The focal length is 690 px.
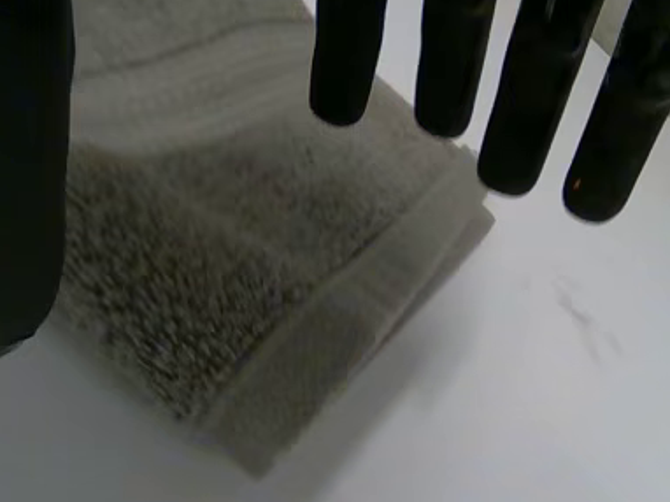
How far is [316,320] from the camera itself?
197 mm

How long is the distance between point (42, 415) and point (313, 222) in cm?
10.7

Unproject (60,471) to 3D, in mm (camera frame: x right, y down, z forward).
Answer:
(-55, 44, 136)

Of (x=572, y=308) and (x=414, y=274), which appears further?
(x=572, y=308)

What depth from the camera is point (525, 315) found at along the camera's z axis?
264 millimetres

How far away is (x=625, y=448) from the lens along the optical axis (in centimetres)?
24.7

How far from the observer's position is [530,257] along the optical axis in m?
0.29

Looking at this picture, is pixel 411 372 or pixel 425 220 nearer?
pixel 411 372

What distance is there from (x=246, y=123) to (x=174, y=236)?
2.44 inches

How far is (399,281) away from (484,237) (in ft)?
0.23

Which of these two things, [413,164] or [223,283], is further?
[413,164]

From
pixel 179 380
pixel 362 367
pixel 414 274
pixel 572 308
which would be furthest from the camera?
pixel 572 308

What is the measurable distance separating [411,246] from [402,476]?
8.8 cm

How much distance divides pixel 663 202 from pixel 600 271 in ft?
0.49

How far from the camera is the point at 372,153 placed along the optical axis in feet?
0.86

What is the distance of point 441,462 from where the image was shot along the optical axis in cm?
19.3

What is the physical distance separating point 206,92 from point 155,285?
8.3cm

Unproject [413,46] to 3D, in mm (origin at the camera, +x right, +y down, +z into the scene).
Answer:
(40, -104, 360)

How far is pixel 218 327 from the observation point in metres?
0.18

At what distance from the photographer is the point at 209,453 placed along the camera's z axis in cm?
15.5

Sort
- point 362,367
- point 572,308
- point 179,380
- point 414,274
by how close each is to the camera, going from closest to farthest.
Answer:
point 179,380, point 362,367, point 414,274, point 572,308

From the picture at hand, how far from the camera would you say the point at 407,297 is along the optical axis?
0.746 feet

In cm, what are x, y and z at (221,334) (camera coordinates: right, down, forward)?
(-2.9, 2.2, 17.7)
